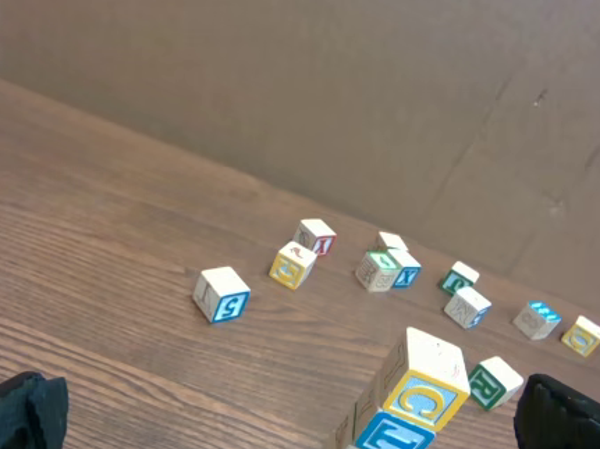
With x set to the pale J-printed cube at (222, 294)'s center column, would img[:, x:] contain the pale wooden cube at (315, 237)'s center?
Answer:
yes
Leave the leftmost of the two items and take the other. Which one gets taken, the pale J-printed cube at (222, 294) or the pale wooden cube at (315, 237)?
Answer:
the pale wooden cube
